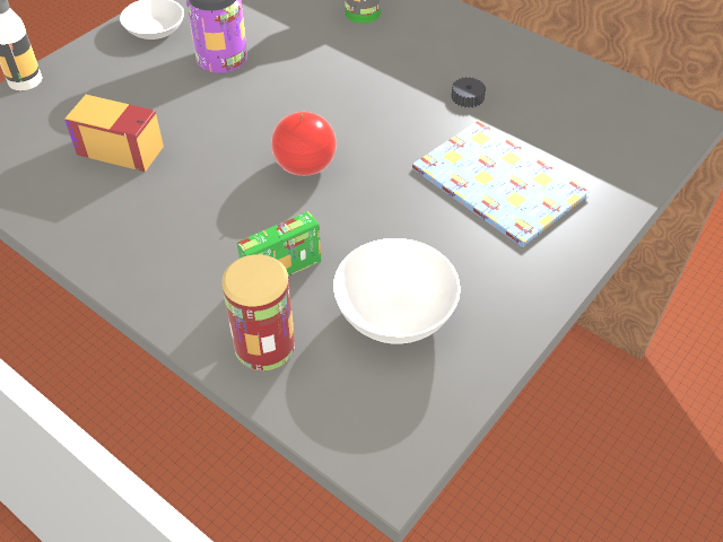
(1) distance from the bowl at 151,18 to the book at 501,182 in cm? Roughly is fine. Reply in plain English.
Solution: Somewhere around 63 centimetres.
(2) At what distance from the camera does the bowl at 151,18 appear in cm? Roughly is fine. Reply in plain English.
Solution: Its depth is about 132 centimetres.
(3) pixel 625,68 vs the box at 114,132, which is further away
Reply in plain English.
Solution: Pixel 625,68 is further.
